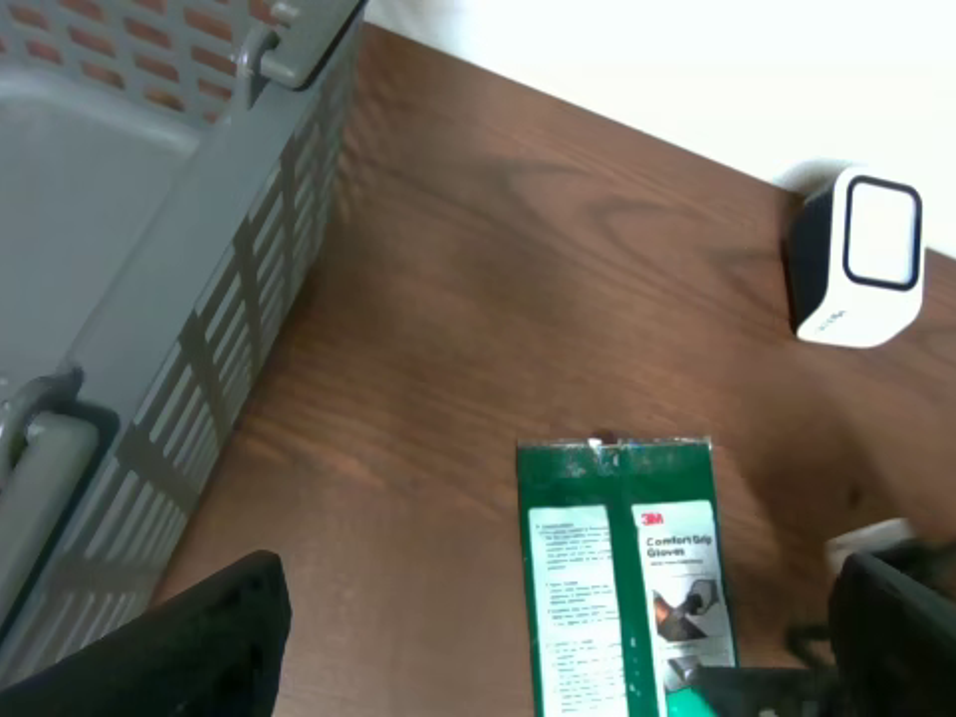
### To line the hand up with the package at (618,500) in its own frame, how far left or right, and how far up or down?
right by 4.2 centimetres; down by 20.7 centimetres

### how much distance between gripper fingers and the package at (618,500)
35.2 centimetres

